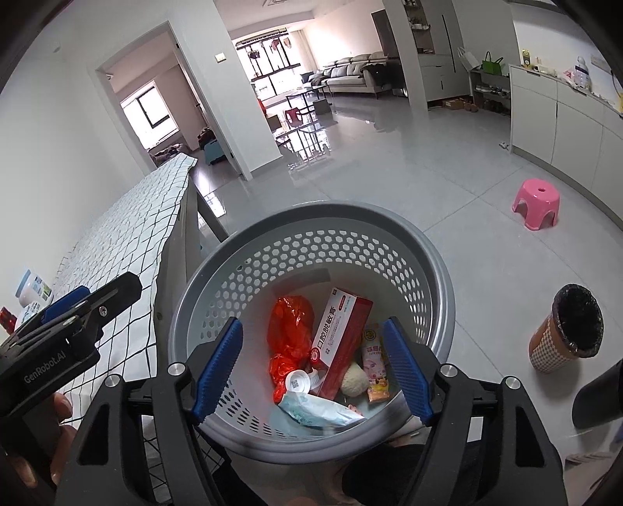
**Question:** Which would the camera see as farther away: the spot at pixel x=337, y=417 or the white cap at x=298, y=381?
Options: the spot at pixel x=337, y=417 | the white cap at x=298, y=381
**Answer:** the white cap at x=298, y=381

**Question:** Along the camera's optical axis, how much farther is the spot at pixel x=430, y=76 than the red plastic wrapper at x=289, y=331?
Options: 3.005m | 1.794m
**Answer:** 1.794m

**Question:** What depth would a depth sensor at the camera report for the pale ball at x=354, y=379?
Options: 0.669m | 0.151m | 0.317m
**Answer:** 0.317m

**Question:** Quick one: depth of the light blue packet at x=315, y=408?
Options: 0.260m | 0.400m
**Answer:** 0.260m

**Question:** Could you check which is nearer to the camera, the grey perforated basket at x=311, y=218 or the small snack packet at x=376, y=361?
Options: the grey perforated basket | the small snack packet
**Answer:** the grey perforated basket

